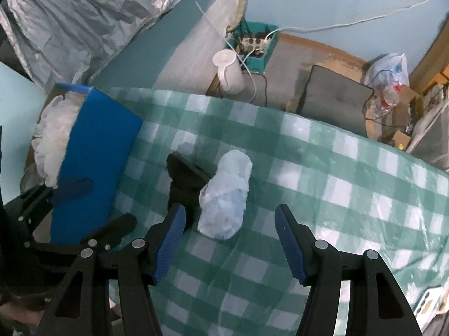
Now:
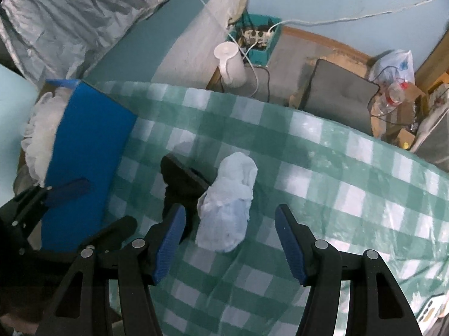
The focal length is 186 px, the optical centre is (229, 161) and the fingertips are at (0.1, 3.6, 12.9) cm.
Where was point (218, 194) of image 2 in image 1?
[218, 186]
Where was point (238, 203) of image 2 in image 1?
[235, 192]
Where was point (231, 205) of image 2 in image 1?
[229, 194]
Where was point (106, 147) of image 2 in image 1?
[115, 147]
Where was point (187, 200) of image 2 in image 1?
[190, 194]
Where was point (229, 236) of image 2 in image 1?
[228, 220]
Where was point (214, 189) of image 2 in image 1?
[214, 181]
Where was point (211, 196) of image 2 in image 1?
[212, 187]
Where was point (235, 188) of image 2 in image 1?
[232, 180]
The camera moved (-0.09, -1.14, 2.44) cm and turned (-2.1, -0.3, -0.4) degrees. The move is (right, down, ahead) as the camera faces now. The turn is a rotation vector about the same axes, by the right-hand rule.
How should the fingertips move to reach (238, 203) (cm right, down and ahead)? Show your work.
In image 1: (235, 192)
Lens distortion: small
With the camera's turn undone = (235, 192) rotated by (2.1, 0.3, 0.4) degrees = (236, 185)
Disparity in y = 185 - 203 = -18 px
Pixels from centre = 185 - 161 = 24 px
Depth = (focal length * move down - pixels from centre * move ahead) / disparity = (186 * (-1.14) - 24 * 2.44) / (-18) = (-212.04 - 58.56) / (-18) = -270.6 / (-18) = 15.0 cm
Right of the camera = (x - centre x) * depth / focal length = (238 - 229) * 15.0 / 186 = 0.7 cm
Down from the camera = (y - centre y) * depth / focal length = (203 - 161) * 15.0 / 186 = 3.4 cm
From the fingertips = (right, down, depth) - fingertips = (0.7, 3.4, 15.0) - (0.1, 3.6, 12.9) = (0.6, -0.2, 2.1) cm
Between the fingers? no
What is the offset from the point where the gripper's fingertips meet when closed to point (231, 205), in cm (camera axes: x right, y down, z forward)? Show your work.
In image 1: (229, 194)
Lens distortion: small
With the camera's turn undone = (229, 194) rotated by (2.1, 0.3, 0.4) degrees = (230, 187)
Disparity in y = 187 - 205 = -18 px
Pixels from centre = 187 - 161 = 26 px
Depth = (focal length * move down - pixels from centre * move ahead) / disparity = (186 * (-1.14) - 26 * 2.44) / (-18) = (-212.04 - 63.44) / (-18) = -275.48 / (-18) = 15.3 cm
Right of the camera = (x - centre x) * depth / focal length = (231 - 229) * 15.3 / 186 = 0.2 cm
Down from the camera = (y - centre y) * depth / focal length = (205 - 161) * 15.3 / 186 = 3.6 cm
From the fingertips = (right, down, depth) - fingertips = (0.2, 3.6, 15.3) - (0.1, 3.6, 12.9) = (0.1, 0.0, 2.4) cm
Between the fingers? no
